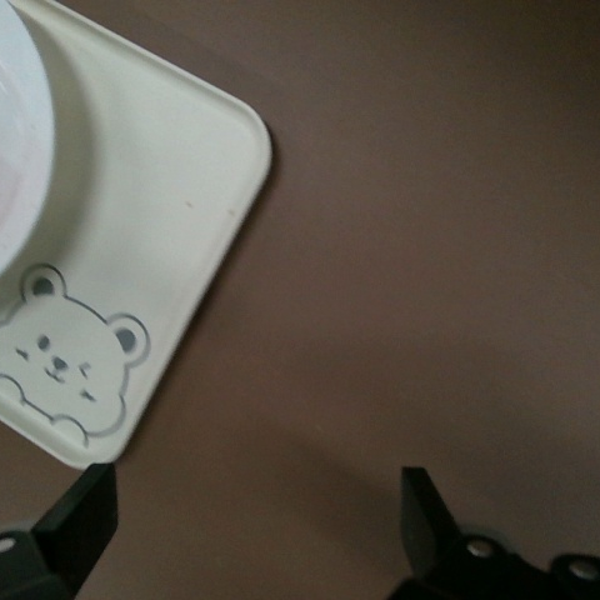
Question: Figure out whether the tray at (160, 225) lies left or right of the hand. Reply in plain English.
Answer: That's left.

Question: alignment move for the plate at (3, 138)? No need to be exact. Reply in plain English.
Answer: Shift 183 mm to the left and 150 mm up.

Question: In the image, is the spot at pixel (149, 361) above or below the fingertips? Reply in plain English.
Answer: In the image, the spot at pixel (149, 361) is above the fingertips.

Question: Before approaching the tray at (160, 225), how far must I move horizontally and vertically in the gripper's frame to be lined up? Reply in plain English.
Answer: The sideways and vertical offset from the gripper's axis to the tray at (160, 225) is 73 mm to the left and 91 mm up.

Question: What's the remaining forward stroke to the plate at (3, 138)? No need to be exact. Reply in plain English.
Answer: That'd be 179 mm.

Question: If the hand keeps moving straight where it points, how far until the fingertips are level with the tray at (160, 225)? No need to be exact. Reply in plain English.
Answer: 157 mm along the approach axis.

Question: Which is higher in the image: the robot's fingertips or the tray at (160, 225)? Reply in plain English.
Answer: The tray at (160, 225) is higher in the image.

